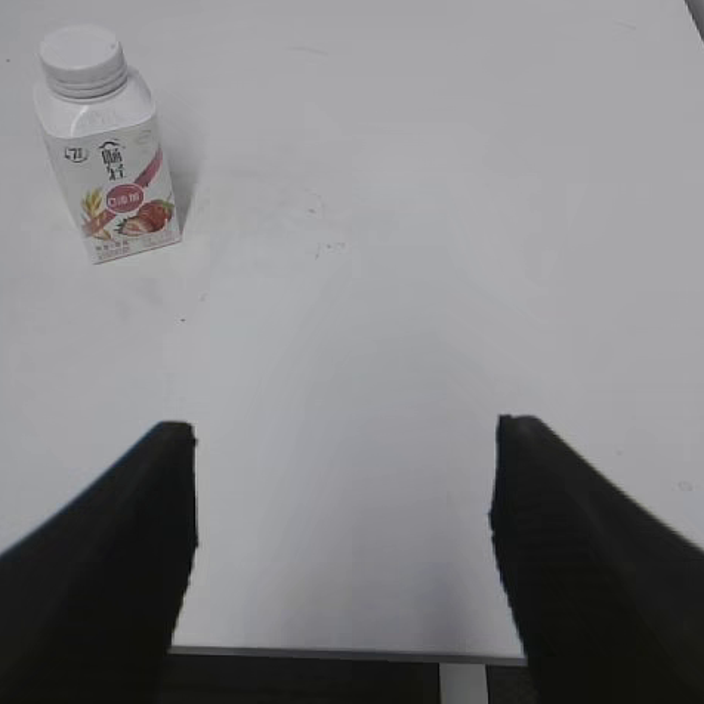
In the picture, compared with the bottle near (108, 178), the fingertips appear lower.
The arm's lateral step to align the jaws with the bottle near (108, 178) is 11.9 cm to the left.
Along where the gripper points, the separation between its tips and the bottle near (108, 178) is 27.8 cm.
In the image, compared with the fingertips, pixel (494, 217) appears higher.
